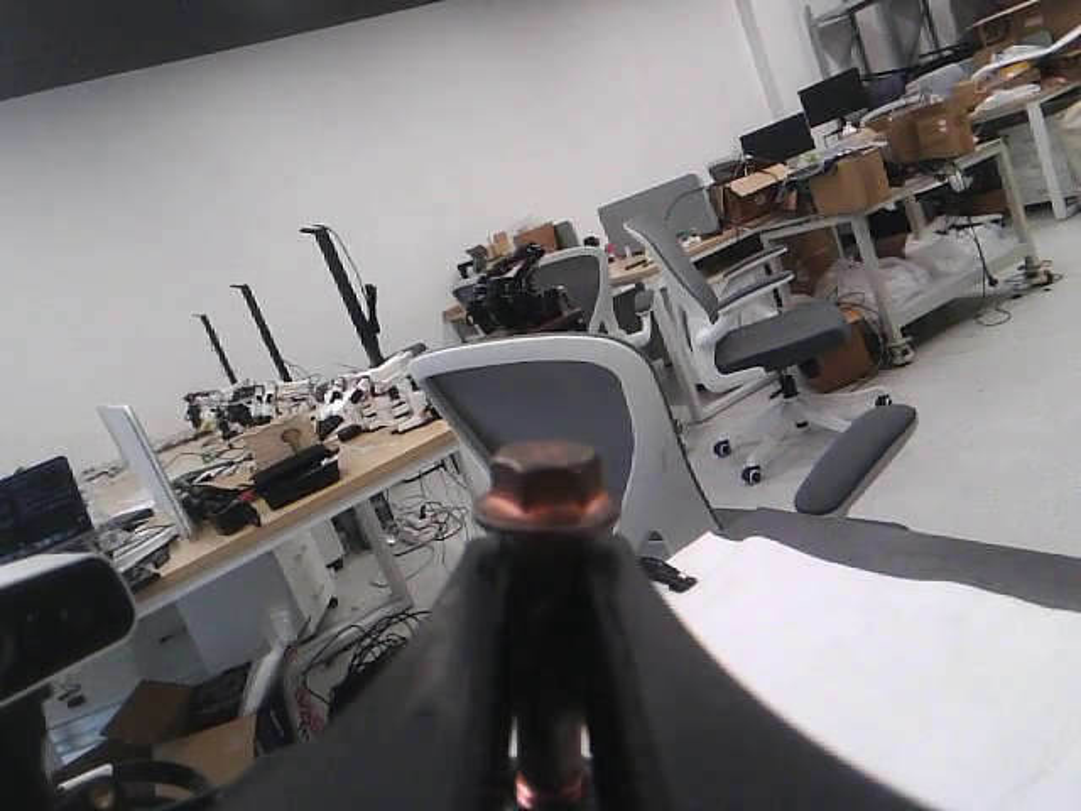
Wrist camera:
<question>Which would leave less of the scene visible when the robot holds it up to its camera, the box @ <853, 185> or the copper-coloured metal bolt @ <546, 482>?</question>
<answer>the box</answer>
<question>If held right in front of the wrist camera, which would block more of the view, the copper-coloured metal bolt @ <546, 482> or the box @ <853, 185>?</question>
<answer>the box</answer>
